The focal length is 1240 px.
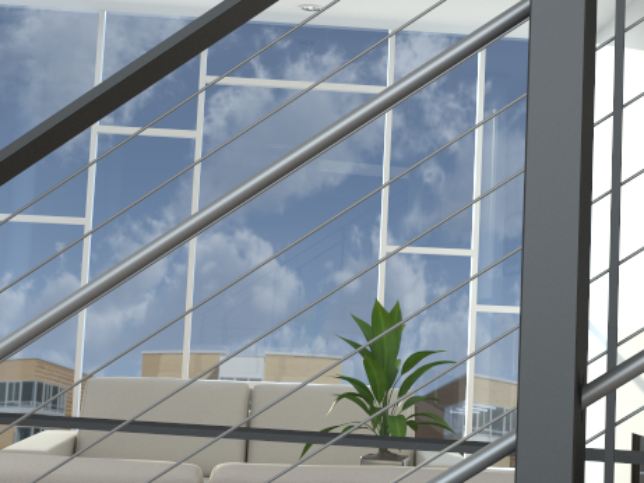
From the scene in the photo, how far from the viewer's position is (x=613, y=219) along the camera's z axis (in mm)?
1012

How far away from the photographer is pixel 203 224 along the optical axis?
205 mm

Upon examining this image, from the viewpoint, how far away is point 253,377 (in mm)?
6561

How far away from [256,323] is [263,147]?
937 mm

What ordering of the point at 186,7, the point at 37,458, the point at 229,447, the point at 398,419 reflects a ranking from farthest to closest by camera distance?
the point at 186,7, the point at 229,447, the point at 398,419, the point at 37,458

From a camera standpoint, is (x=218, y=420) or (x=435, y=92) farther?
(x=435, y=92)

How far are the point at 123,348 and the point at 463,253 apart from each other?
1.85m

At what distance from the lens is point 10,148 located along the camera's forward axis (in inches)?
45.2

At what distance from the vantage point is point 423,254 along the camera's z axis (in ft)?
21.8

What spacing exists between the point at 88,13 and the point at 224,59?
2.48 feet

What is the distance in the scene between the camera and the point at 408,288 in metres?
6.62

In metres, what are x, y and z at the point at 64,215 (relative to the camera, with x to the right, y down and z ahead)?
(-1.34, -0.14, 6.57)

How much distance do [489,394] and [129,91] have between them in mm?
5638

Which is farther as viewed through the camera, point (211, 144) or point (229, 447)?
point (211, 144)

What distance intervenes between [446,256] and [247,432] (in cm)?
550

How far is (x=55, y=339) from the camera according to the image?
257 inches

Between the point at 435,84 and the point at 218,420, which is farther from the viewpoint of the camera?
the point at 435,84

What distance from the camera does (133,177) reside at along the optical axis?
21.7 ft

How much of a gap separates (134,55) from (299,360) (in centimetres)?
185

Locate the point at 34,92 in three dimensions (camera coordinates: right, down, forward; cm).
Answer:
(-151, -79, 660)

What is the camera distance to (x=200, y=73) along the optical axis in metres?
6.62

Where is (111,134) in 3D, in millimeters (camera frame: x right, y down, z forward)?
(-1113, -568, 6610)

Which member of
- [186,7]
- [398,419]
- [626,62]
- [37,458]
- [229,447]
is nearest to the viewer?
[37,458]
